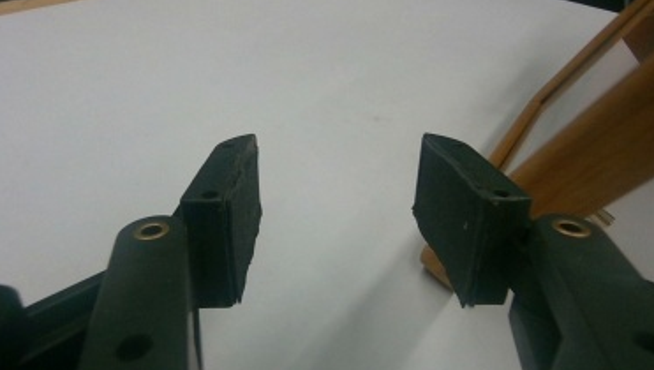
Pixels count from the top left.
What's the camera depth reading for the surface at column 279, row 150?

213 mm

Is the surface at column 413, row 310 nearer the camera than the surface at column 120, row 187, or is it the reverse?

The surface at column 413, row 310

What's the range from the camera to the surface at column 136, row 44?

295 mm

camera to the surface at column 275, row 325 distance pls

138 mm

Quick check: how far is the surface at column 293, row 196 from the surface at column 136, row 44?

207 mm

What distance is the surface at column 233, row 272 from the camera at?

82 mm

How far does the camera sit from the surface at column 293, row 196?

188 mm

